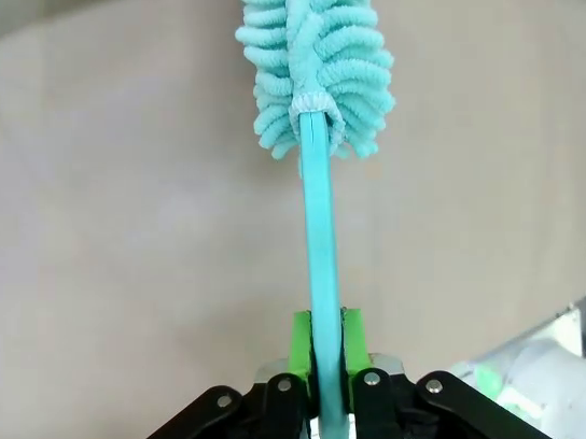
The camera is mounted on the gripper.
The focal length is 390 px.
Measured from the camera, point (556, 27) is 14.9 inches away.
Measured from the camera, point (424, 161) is 13.3 inches away.
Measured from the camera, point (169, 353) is 11.6 inches away.
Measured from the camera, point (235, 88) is 12.1 inches away.
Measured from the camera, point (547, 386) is 16.7 inches away.
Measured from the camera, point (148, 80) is 11.6 inches away.
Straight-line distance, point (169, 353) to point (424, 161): 10.8 inches.
